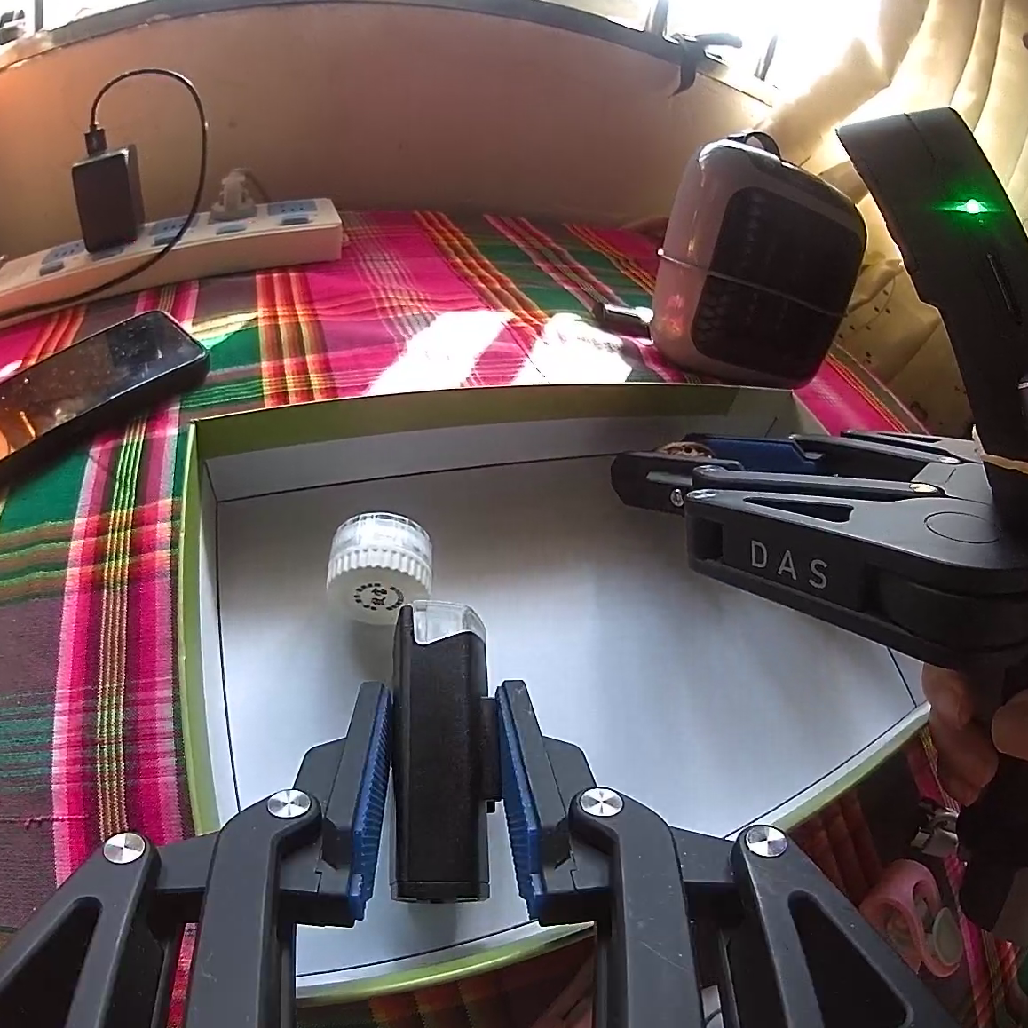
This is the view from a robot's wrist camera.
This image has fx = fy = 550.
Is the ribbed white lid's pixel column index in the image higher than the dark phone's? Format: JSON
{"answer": "yes"}
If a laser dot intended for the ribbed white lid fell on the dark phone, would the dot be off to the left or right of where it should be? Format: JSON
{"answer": "left"}
